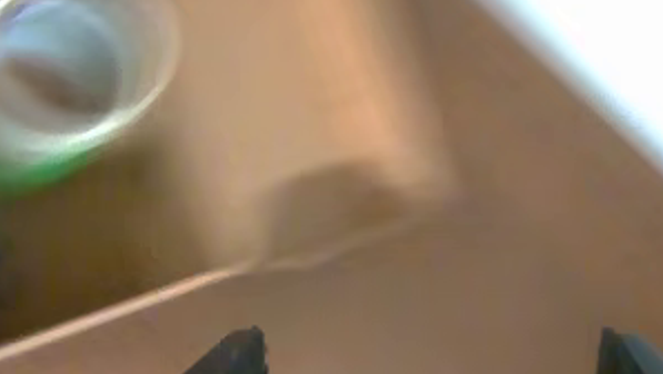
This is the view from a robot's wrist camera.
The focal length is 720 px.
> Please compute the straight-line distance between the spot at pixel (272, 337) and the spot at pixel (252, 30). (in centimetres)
About 19.9 centimetres
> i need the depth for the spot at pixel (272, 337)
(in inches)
About 18.5 inches
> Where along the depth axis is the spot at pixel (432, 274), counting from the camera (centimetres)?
About 51.1 centimetres
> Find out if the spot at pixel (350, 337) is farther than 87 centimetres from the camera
No
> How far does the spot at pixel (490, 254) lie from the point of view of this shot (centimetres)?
About 52.9 centimetres
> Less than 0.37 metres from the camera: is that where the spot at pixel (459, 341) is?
No
